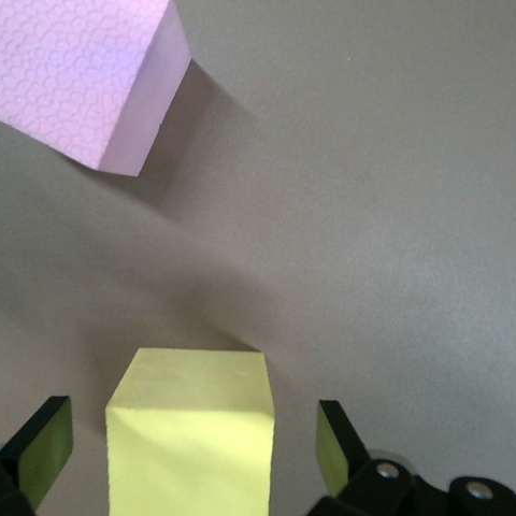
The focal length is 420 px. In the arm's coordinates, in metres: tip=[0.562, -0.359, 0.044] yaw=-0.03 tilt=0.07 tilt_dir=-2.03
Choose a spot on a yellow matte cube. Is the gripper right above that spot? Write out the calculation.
Yellow matte cube: at (190, 434)
Spot straight below the gripper: (195, 420)
Gap right in the image ≈ -0.001 m
Gap up in the image ≈ 0.000 m
Image right, in the arm's axes = (cos(yaw), sin(yaw)) = (cos(-0.03), sin(-0.03)) = (1.000, -0.030)
Image up, in the arm's axes = (-sin(yaw), cos(yaw)) = (0.030, 1.000)
Move = gap right * image right + gap up * image up = -0.001 * (1.000, -0.030) + 0.000 * (0.030, 1.000) = (-0.001, 0.000) m
Goal = tip + move = (0.562, -0.359) + (-0.001, 0.000) = (0.561, -0.359) m
Distance to move = sqrt((-0.001)^2 + 0.000^2) = 0.001 m
Lined up (within 0.02 m)? 0.001 < 0.02, so yes
